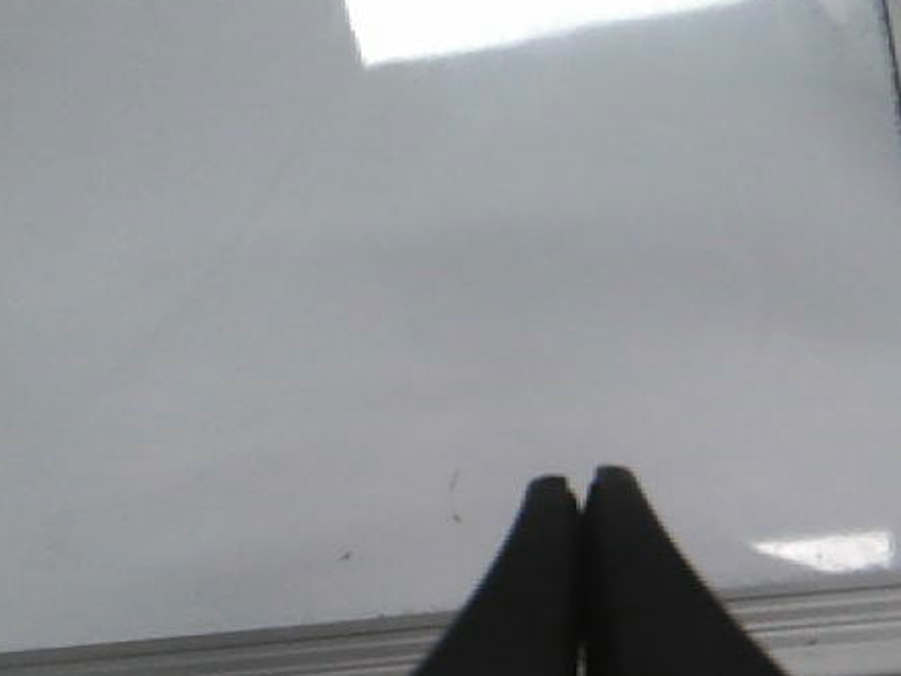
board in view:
yes
